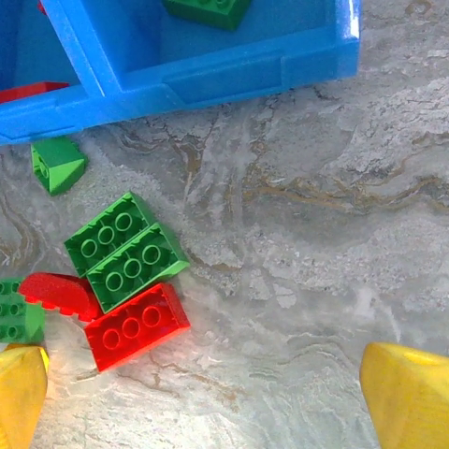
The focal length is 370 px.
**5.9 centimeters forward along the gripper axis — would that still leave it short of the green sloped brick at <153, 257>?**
yes

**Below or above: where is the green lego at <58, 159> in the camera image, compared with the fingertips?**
above

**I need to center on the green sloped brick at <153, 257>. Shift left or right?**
left

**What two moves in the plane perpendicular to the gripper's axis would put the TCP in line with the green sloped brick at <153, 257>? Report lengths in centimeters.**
left: 3.1 centimeters and down: 5.4 centimeters

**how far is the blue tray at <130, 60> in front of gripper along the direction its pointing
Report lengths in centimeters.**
19.7 centimeters

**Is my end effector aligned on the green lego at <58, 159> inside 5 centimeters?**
no

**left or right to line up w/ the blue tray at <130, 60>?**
left

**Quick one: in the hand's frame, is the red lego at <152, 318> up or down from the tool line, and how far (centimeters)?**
down: 8.2 centimeters

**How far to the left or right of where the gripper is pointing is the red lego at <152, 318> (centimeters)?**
left: 3.1 centimeters

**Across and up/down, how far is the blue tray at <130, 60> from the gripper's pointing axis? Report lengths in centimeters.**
left: 4.6 centimeters and up: 6.8 centimeters

